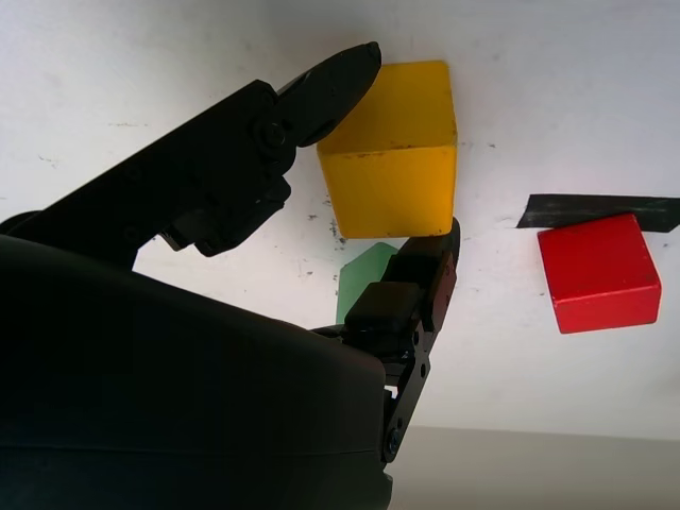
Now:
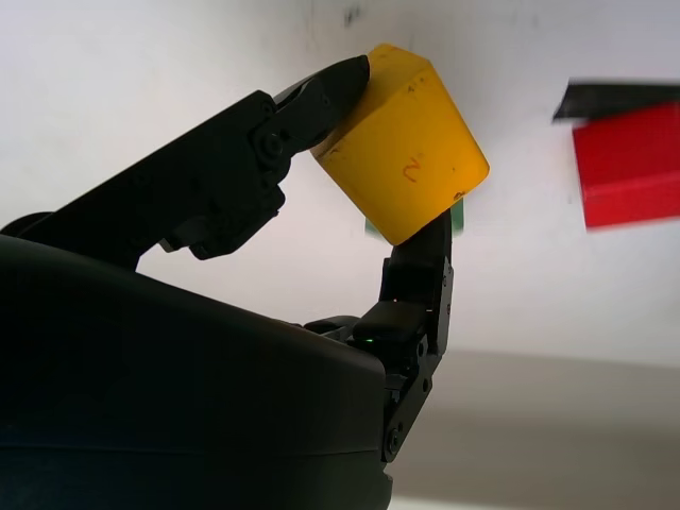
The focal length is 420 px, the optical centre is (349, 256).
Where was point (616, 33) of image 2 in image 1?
[571, 157]
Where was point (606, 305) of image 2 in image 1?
[584, 385]
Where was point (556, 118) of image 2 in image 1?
[520, 227]
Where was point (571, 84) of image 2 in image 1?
[533, 195]
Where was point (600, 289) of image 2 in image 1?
[577, 371]
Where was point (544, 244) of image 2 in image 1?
[518, 333]
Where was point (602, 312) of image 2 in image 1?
[581, 392]
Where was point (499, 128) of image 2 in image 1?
[466, 233]
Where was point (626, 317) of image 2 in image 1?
[605, 395]
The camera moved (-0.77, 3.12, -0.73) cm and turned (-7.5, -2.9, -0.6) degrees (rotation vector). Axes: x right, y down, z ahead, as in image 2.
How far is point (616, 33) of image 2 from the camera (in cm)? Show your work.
Same point in image 1: (571, 157)
Lens distortion: small
Corrected for the turn = (571, 157) rotated by (7.5, 2.9, 0.6) degrees = (610, 95)
Shift in y = 95 - 33 = 62 px
Pixels from centre = 95 - 256 = -161 px
Depth = (focal length * move down - pixels from centre * move ahead) / shift = (420 * 3.12 - (-161) * (-0.73)) / 62 = (1310.4 - 117.53) / 62 = 1192.87 / 62 = 19.2 cm
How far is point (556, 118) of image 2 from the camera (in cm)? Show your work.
Same point in image 1: (520, 227)
Lens distortion: small
Corrected for the turn = (520, 227) rotated by (7.5, 2.9, 0.6) degrees = (549, 172)
Shift in y = 172 - 118 = 54 px
Pixels from centre = 172 - 256 = -84 px
Depth = (focal length * move down - pixels from centre * move ahead) / shift = (420 * 3.12 - (-84) * (-0.73)) / 54 = (1310.4 - 61.32) / 54 = 1249.08 / 54 = 23.1 cm
